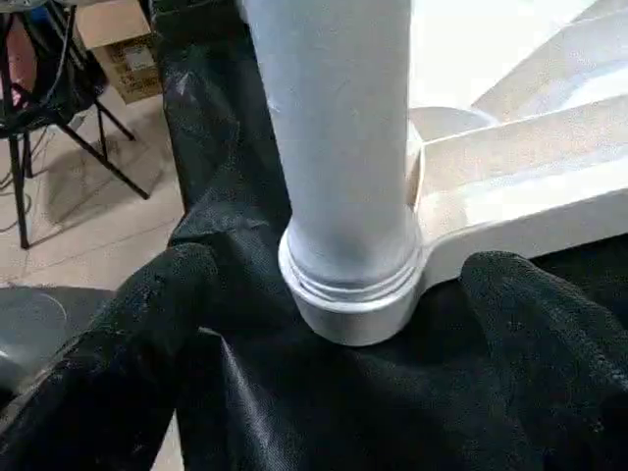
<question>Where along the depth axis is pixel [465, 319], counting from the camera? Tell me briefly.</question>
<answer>The range from the camera to pixel [465, 319] is 14.9cm.</answer>
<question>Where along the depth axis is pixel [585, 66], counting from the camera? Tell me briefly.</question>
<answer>The range from the camera to pixel [585, 66] is 22.3cm.</answer>
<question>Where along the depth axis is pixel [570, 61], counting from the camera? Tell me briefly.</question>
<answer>The range from the camera to pixel [570, 61] is 22.4cm.</answer>
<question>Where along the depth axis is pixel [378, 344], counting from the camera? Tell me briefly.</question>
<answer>The range from the camera to pixel [378, 344] is 14.8cm.</answer>
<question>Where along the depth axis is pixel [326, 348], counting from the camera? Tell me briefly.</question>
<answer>The range from the camera to pixel [326, 348] is 15.0cm.</answer>
